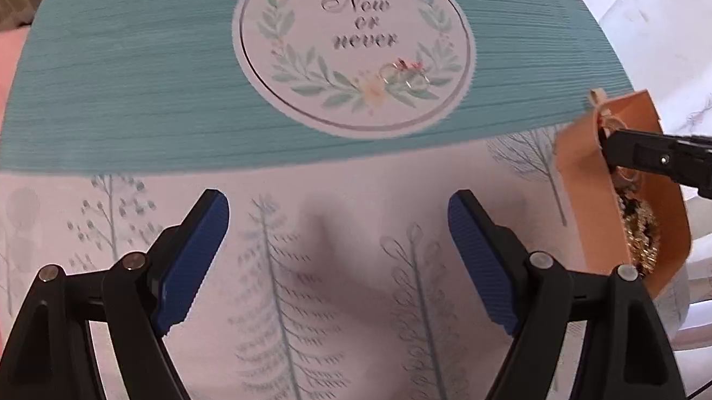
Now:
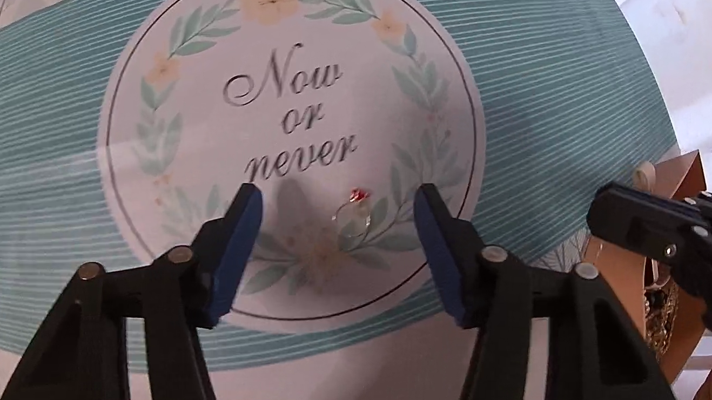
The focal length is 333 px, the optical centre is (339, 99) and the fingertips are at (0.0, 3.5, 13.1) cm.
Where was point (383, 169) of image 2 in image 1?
[412, 53]
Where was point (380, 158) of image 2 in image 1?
[410, 48]
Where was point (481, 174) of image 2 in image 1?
[472, 69]
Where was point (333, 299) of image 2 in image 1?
[379, 120]
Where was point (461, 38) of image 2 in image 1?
[461, 2]
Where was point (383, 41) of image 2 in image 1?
out of view
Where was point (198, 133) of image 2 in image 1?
[304, 21]
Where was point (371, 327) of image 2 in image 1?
[402, 142]
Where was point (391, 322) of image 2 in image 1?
[415, 142]
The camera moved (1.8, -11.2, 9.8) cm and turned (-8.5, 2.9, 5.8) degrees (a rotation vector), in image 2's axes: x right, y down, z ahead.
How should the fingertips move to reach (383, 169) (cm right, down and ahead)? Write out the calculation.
In image 1: (412, 53)
Lens distortion: small
With the camera's turn undone = (412, 53) rotated by (8.5, -2.9, -5.8) degrees = (389, -5)
Disparity in y = -5 - 169 = -174 px
Pixels from centre = -5 - 99 = -104 px
Depth = (focal length * move down - pixels from centre * move ahead) / disparity = (333 * (-11.2) - (-104) * 9.8) / (-174) = (-3729.6 - (-1019.2)) / (-174) = -2710.4 / (-174) = 15.6 cm
Right of the camera = (x - centre x) * depth / focal length = (383 - 339) * 15.6 / 333 = 2.1 cm
Down from the camera = (y - centre y) * depth / focal length = (169 - 99) * 15.6 / 333 = 3.3 cm
From the fingertips = (right, down, depth) - fingertips = (2.1, 3.3, 15.6) - (0.0, 3.5, 13.1) = (2.1, -0.2, 2.5) cm
Between the fingers? no
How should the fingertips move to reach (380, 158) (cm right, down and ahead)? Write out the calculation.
In image 1: (410, 48)
Lens distortion: small
With the camera's turn undone = (410, 48) rotated by (8.5, -2.9, -5.8) degrees = (387, -10)
Disparity in y = -10 - 158 = -168 px
Pixels from centre = -10 - 99 = -109 px
Depth = (focal length * move down - pixels from centre * move ahead) / disparity = (333 * (-11.2) - (-109) * 9.8) / (-168) = (-3729.6 - (-1068.2)) / (-168) = -2661.4 / (-168) = 15.8 cm
Right of the camera = (x - centre x) * depth / focal length = (380 - 339) * 15.8 / 333 = 1.9 cm
Down from the camera = (y - centre y) * depth / focal length = (158 - 99) * 15.8 / 333 = 2.8 cm
From the fingertips = (right, down, depth) - fingertips = (1.9, 2.8, 15.8) - (0.0, 3.5, 13.1) = (1.9, -0.7, 2.7) cm
Between the fingers? no
